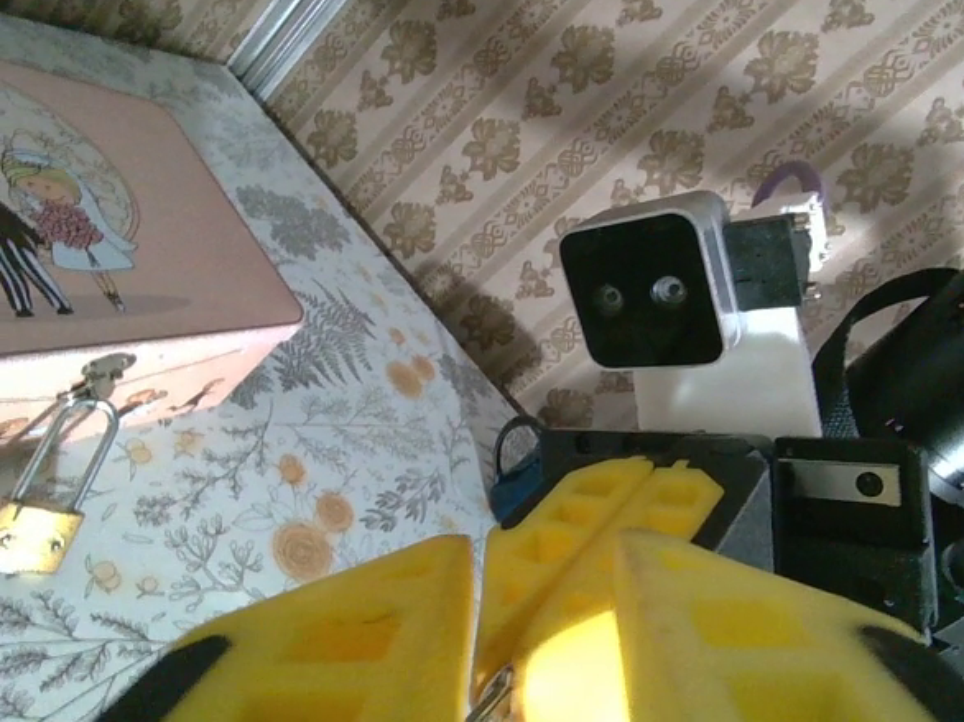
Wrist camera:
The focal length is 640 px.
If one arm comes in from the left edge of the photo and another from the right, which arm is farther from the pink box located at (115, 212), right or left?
right
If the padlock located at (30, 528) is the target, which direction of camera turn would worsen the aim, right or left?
right
